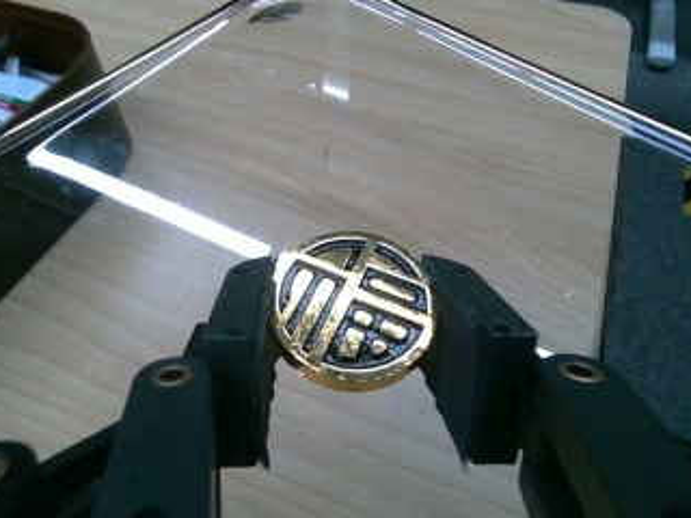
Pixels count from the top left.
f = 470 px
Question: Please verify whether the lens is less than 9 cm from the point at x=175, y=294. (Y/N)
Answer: N.

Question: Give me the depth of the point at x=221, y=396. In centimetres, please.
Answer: Around 7.2 cm.

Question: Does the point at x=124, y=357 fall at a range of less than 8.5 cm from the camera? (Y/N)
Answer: N.

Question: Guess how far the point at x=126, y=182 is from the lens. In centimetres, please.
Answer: Around 24.3 cm.

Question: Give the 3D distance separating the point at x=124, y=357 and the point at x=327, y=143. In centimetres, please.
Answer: Around 15.5 cm.

